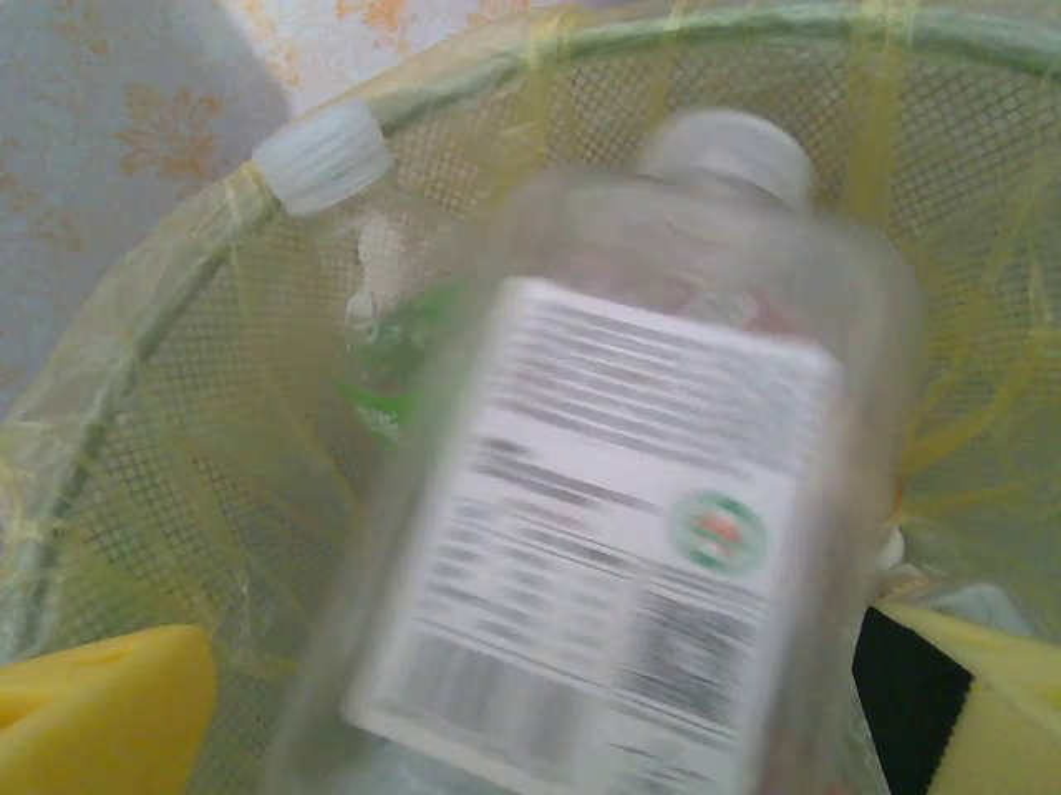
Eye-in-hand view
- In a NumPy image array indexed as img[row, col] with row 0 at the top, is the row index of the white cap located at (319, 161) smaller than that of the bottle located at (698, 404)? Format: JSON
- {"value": "yes"}
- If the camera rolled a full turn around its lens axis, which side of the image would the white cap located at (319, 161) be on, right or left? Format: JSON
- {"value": "left"}
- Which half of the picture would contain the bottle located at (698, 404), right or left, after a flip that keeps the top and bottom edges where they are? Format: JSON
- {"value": "left"}
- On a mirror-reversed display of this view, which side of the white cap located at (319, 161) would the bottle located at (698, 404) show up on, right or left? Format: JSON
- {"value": "left"}
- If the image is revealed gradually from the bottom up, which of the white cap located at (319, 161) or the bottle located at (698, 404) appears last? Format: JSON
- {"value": "the white cap"}
